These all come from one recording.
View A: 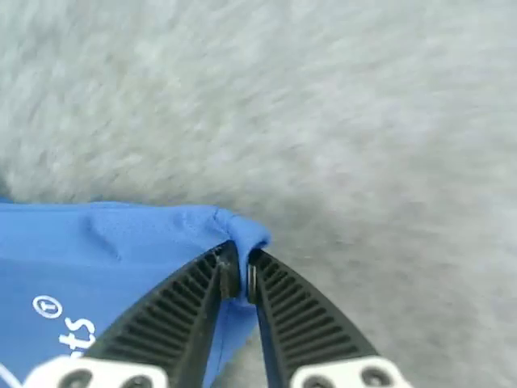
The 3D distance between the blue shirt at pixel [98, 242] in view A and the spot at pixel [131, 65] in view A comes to 10 centimetres.
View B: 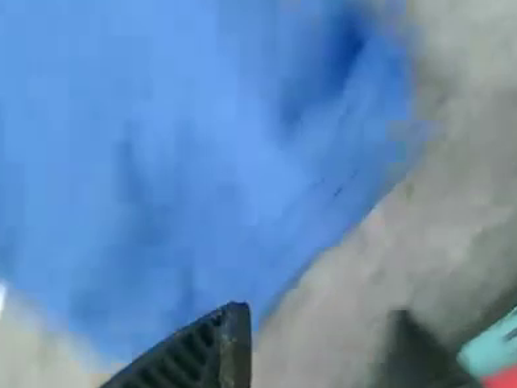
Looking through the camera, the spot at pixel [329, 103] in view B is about 20 centimetres away.
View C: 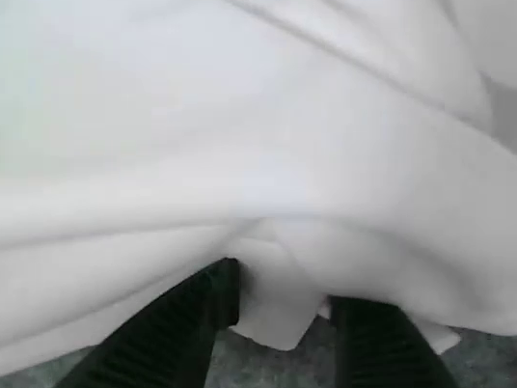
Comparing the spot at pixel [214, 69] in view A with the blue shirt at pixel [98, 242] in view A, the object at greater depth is the spot at pixel [214, 69] in view A.
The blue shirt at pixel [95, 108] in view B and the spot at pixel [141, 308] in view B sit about 7 centimetres from each other.
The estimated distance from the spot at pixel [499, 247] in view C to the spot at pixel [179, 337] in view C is 10 centimetres.
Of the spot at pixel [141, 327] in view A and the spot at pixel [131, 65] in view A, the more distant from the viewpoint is the spot at pixel [131, 65] in view A.
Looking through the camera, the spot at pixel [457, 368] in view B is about 11 centimetres away.
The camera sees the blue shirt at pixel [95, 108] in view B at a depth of 20 centimetres.
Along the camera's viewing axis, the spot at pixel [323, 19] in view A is 22 centimetres out.
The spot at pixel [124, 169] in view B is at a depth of 20 centimetres.
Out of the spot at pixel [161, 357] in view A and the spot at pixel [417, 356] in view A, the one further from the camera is the spot at pixel [417, 356] in view A.
